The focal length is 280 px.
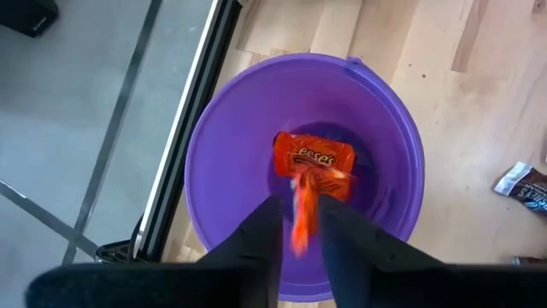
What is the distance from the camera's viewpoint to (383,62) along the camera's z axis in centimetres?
26.5

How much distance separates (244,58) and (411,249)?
291mm

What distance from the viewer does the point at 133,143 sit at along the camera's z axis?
1.505 m

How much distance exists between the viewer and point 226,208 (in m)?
0.213

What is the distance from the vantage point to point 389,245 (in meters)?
0.065

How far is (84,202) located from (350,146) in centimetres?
181.4

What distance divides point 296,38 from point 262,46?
3.8cm

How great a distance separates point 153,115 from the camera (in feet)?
4.833

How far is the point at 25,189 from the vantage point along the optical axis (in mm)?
1777

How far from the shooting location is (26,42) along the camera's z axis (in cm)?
190.2

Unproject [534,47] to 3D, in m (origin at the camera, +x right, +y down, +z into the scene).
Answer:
(0.214, -0.090, 0.227)

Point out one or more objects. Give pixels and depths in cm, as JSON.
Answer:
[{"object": "purple cup", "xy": [214, 154], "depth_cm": 20.4}]

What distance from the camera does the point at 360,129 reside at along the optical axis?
24.6cm

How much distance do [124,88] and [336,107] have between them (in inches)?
64.95

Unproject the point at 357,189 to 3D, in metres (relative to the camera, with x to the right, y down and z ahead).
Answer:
(0.076, 0.030, 0.257)

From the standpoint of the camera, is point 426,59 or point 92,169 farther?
point 92,169

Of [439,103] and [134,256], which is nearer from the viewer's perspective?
[439,103]
